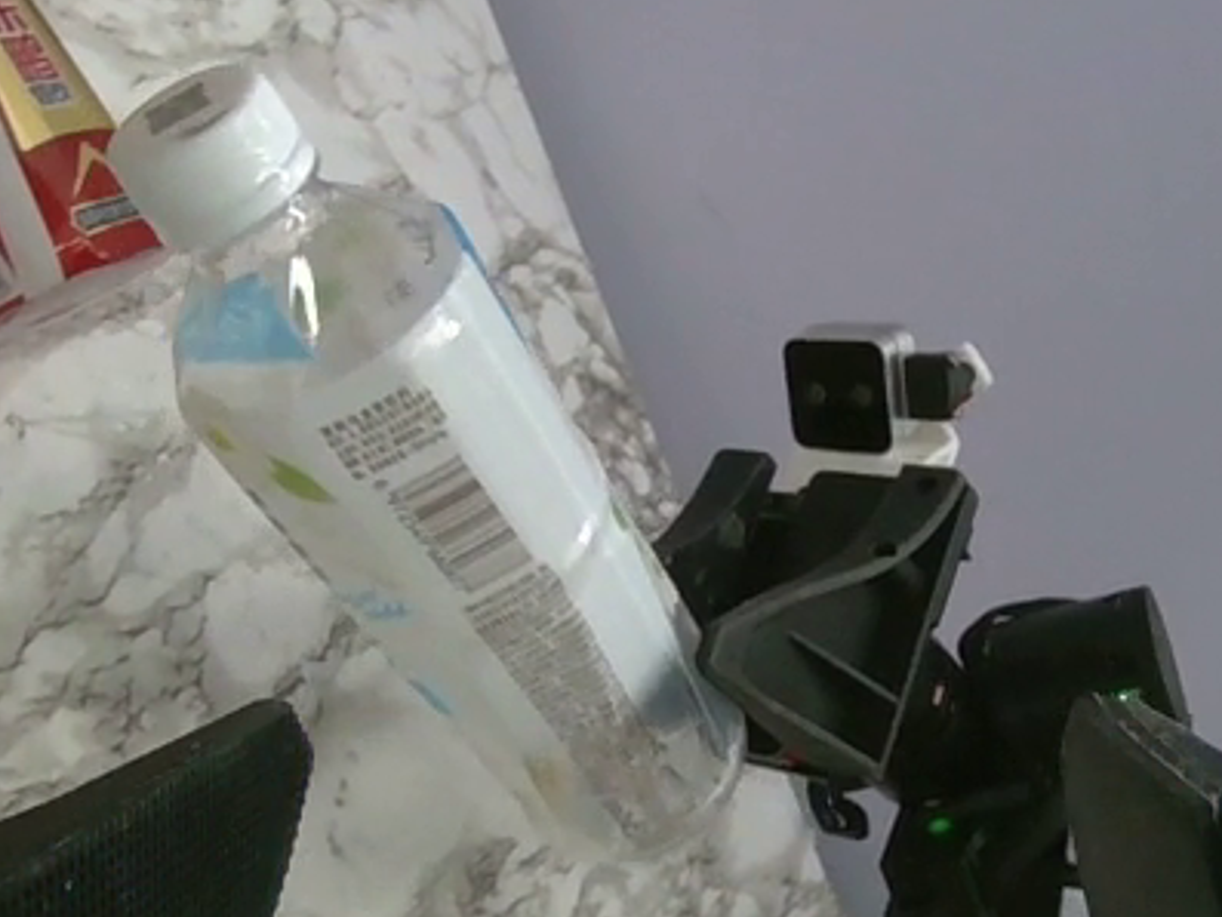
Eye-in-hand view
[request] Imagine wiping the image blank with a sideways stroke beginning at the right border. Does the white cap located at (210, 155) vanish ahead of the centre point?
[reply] No
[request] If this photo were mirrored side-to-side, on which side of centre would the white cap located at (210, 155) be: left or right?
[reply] Right
